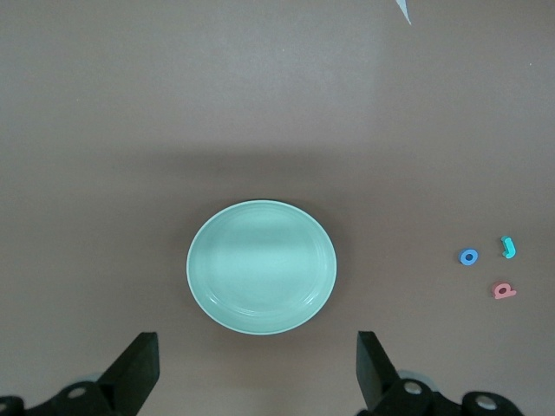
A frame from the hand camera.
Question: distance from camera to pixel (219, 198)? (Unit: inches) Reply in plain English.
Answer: In camera coordinates, pixel (219, 198) has a depth of 17.3 inches.

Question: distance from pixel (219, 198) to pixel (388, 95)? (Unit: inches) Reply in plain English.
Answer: Pixel (388, 95) lies at a distance from pixel (219, 198) of about 9.7 inches.

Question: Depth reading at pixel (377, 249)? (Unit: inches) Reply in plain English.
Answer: The range from the camera to pixel (377, 249) is 18.6 inches.

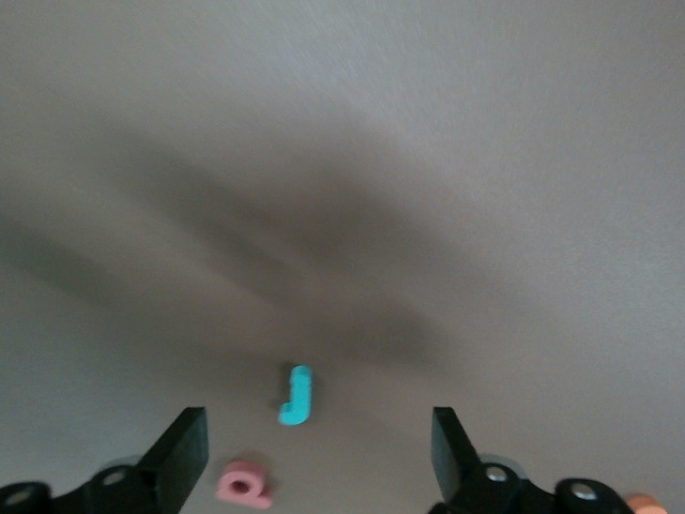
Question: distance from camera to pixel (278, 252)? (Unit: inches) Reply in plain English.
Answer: In camera coordinates, pixel (278, 252) has a depth of 7.8 inches.

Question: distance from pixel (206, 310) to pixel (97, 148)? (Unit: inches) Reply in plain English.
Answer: Pixel (97, 148) lies at a distance from pixel (206, 310) of about 3.5 inches.

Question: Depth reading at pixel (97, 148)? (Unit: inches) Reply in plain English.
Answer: The range from the camera to pixel (97, 148) is 7.1 inches.

